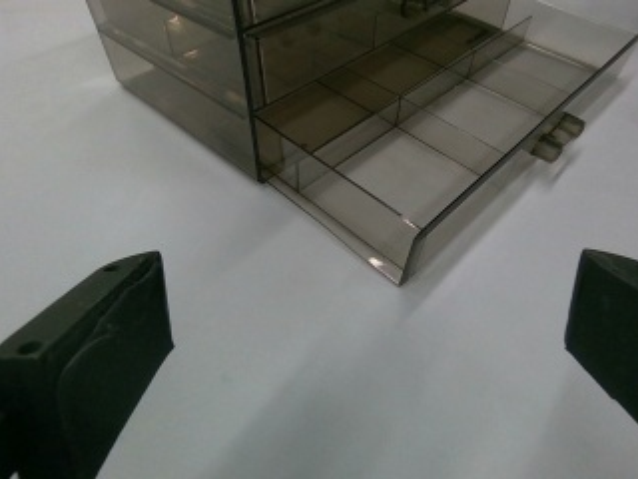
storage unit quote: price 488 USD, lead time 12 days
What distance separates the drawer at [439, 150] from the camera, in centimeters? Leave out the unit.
22.6
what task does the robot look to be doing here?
Opening or closing a drawer
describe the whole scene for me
A smoky, see-through plastic organizer sits at the top of the view with its bottom compartment pulled out, showing dividers and nothing obvious inside. Two dark gripper fingers come in from the lower left and right edges, spread wide apart. The rest of the view is a plain pale surface with soft shadows.
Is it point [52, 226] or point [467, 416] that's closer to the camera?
point [467, 416]
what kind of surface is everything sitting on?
A plain, light grey or white flat surface
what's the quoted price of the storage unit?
The quoted price is 488 USD.
